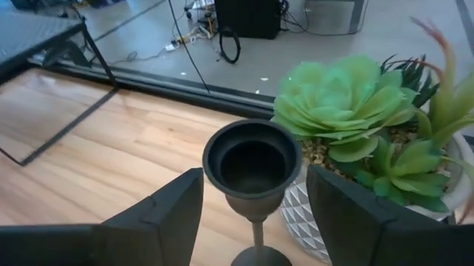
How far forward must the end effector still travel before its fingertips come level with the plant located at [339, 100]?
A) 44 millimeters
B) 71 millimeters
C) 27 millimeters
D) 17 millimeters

B)

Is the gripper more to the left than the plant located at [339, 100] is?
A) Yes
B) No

A)

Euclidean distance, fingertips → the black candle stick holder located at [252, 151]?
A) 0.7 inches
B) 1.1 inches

A)

